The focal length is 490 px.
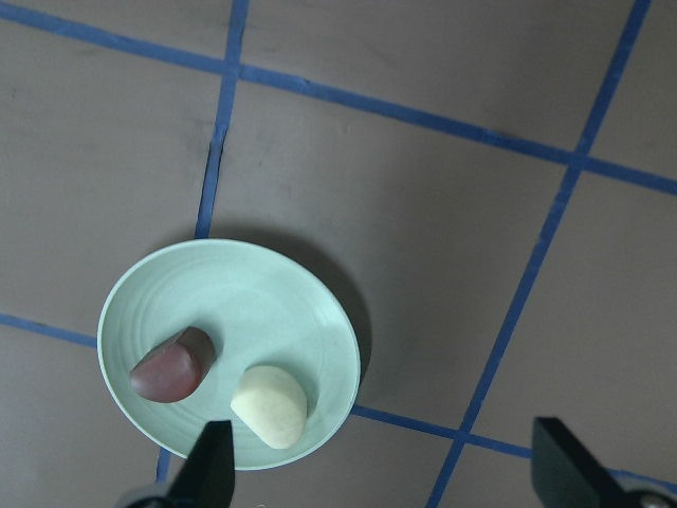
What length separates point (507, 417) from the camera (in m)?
0.397

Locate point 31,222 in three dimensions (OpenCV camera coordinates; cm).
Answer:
(-23.4, -2.3, 36.6)

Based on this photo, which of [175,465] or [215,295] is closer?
[215,295]

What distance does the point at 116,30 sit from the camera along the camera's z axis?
0.318 meters

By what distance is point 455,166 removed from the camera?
33.4 cm

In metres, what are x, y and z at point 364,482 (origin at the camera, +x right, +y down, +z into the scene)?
(0.019, 0.201, 0.429)

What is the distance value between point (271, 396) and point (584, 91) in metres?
0.301

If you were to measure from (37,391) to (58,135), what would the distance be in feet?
0.730

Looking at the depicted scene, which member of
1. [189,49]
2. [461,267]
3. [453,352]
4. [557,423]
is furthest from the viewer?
[453,352]

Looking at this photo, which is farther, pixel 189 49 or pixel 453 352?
pixel 453 352

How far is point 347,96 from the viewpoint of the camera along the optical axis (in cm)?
32.3

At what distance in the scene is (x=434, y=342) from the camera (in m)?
0.379

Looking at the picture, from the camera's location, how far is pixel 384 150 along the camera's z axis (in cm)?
33.3

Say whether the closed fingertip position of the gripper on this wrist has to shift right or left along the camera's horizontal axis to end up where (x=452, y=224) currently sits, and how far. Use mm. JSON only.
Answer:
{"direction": "right", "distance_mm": 66}

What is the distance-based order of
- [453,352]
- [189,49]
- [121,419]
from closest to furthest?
1. [189,49]
2. [453,352]
3. [121,419]

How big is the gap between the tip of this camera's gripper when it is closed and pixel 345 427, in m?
0.266

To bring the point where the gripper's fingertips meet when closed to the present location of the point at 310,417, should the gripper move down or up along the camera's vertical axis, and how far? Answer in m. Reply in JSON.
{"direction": "down", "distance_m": 0.076}

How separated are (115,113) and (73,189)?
2.63 inches

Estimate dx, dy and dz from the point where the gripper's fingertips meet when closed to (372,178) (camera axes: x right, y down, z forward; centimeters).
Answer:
(0.9, -11.0, 17.9)

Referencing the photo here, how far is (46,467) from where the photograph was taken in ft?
1.462

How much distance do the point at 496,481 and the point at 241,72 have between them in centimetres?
38.5

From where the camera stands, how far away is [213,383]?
15.77 inches

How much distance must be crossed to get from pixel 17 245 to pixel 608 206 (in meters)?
0.434

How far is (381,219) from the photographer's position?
0.349m

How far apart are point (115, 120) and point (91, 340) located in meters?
0.180

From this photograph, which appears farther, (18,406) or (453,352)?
(18,406)

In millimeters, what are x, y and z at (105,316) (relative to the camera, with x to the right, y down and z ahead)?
(-175, 47, 360)
